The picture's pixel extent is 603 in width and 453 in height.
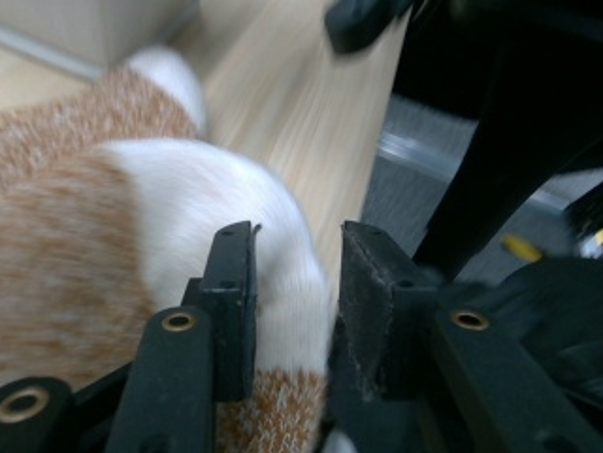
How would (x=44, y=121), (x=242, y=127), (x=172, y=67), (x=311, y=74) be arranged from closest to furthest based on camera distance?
1. (x=44, y=121)
2. (x=172, y=67)
3. (x=242, y=127)
4. (x=311, y=74)

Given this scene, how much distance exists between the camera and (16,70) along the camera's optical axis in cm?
19.2

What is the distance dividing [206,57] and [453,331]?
224mm

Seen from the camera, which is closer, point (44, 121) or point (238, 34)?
point (44, 121)

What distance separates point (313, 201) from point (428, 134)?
109.6 centimetres

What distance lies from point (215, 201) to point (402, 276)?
0.259 ft

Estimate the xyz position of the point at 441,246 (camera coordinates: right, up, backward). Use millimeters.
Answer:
(146, -21, -443)

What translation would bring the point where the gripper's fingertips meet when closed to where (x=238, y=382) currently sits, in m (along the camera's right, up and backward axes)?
(-0.011, -0.021, 0.039)

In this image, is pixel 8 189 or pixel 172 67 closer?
pixel 8 189

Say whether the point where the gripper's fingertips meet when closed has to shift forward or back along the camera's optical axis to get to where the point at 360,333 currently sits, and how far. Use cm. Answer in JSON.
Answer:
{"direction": "back", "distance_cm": 2.3}

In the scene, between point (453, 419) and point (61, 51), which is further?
point (61, 51)

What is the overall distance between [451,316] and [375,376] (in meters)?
0.02

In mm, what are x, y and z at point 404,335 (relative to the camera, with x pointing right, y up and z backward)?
(19, -20, -77)

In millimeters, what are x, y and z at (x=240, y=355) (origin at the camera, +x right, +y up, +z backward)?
(-11, -24, -75)

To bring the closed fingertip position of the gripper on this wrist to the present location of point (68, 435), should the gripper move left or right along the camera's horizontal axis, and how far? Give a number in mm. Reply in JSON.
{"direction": "left", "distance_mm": 32}

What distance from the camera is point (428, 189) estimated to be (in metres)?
1.10

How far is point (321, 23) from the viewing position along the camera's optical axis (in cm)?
30.2

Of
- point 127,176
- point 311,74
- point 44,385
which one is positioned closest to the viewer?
point 44,385

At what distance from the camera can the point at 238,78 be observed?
0.24 metres

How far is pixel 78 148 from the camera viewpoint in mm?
148

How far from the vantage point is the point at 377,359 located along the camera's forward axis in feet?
0.26

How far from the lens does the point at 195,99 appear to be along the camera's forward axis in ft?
0.60

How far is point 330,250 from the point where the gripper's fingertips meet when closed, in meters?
0.07

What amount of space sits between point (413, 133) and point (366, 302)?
3.874ft

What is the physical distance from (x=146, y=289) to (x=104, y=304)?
1.7cm

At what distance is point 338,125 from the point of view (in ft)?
0.79

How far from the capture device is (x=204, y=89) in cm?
22.4
